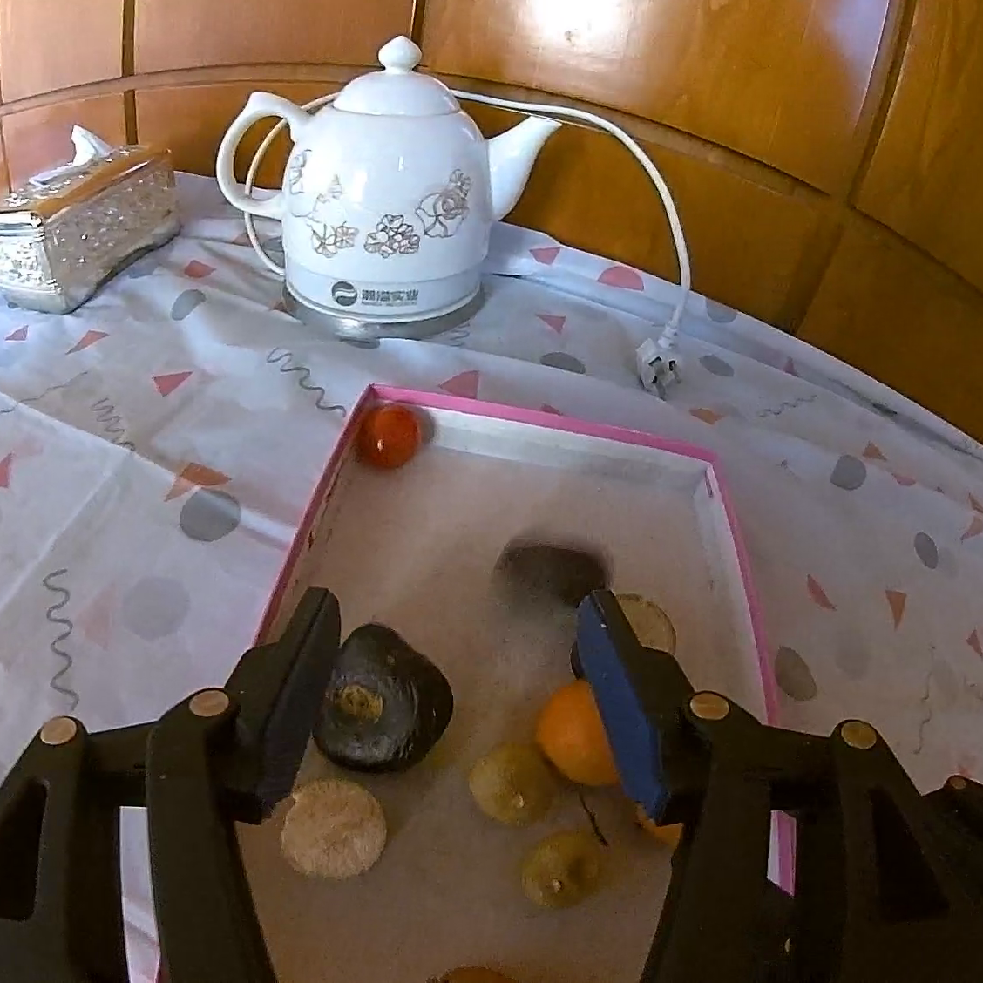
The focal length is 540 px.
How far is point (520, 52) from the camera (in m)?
0.34
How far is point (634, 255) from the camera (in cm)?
42.8
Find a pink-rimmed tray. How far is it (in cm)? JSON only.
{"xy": [718, 485], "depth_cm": 24.3}
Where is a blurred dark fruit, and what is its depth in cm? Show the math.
Position in the image: (552, 571)
Endpoints: (501, 553), (609, 587)
Apparent size = √((609 − 501)² + (587 − 553)²) = 113 px
Physical size ≈ 5.1 cm
Distance = focal length × physical size ÷ apparent size = 540 × 5.1 ÷ 113 = 24.4 cm
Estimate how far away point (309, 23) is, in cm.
36.3
